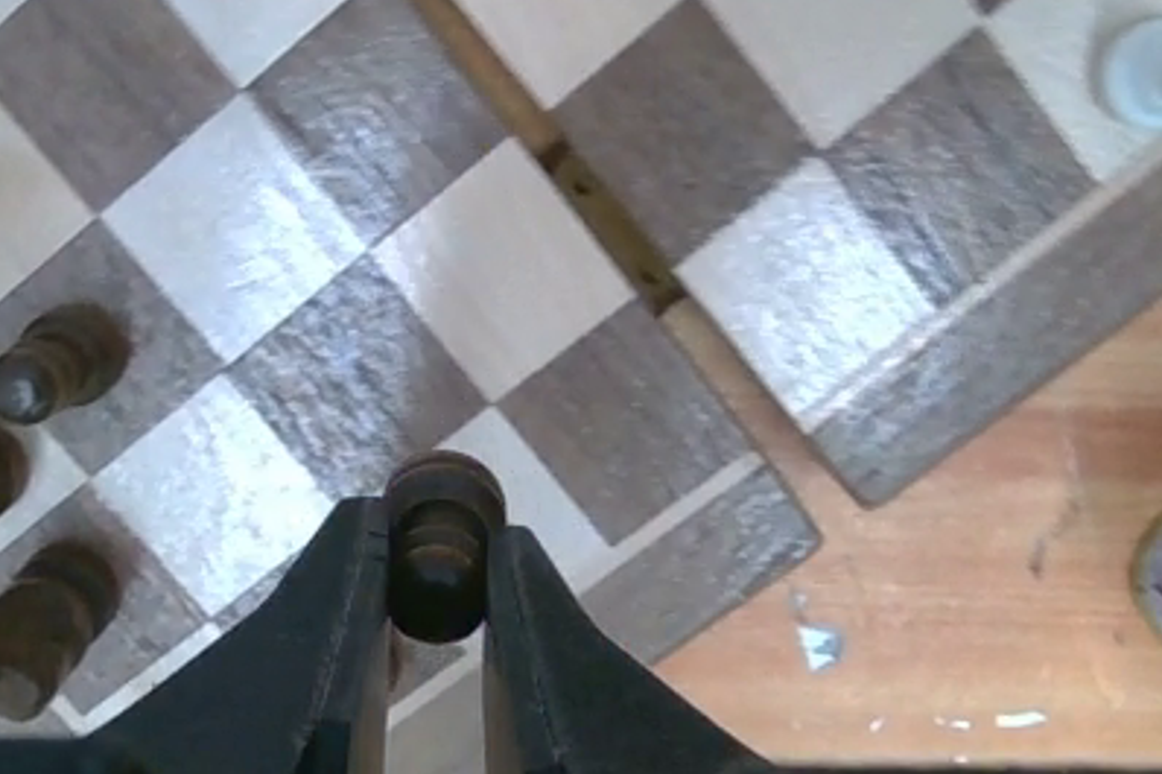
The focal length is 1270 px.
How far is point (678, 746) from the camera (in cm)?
8.1
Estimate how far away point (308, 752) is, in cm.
7.9
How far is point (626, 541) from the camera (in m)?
0.203
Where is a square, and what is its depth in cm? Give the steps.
Pixel: (494, 243)
Opposite edges: (441, 193), (564, 349)
Span in the image = sqrt((564 - 441)^2 + (349 - 193)^2) = 199 px
True span: about 3.1 cm
Distance from the camera = focal length * true span / span in the image = 1270 * 3.1 / 199 = 19.8 cm
